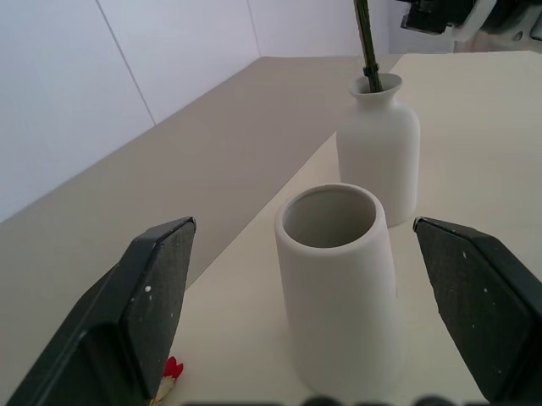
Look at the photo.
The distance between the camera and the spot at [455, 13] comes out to 22.1 cm.
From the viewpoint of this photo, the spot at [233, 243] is 38.1 cm away.
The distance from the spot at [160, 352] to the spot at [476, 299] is 7.1 cm.
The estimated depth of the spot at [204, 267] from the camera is 36.1 cm.
